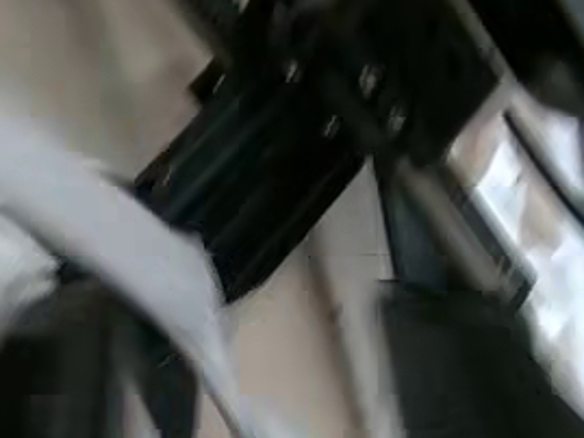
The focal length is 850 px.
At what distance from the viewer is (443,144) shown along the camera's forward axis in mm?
172

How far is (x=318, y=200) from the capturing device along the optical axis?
183 mm

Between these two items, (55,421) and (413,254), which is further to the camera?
(413,254)

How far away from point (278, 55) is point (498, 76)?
4.5 centimetres

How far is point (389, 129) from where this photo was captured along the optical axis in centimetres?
17.2

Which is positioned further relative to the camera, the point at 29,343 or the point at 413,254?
the point at 413,254

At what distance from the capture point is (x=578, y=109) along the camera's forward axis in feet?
0.448

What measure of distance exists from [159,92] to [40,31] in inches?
1.90

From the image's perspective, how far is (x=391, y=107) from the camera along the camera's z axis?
171mm

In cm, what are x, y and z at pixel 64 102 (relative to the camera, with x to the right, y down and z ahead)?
(-5.1, -2.6, 18.7)

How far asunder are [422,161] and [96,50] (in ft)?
0.265

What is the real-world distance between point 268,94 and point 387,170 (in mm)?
30

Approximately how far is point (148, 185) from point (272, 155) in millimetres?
30

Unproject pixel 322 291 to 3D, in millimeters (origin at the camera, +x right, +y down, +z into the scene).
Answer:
(9, 25, 295)

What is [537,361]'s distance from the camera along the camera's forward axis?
8.1 centimetres

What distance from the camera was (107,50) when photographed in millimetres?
202

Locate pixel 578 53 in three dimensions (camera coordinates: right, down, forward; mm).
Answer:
(40, -23, 126)

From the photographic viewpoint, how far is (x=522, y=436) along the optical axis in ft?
0.236

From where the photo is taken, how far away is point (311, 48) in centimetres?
17.3

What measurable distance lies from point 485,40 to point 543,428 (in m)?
0.102
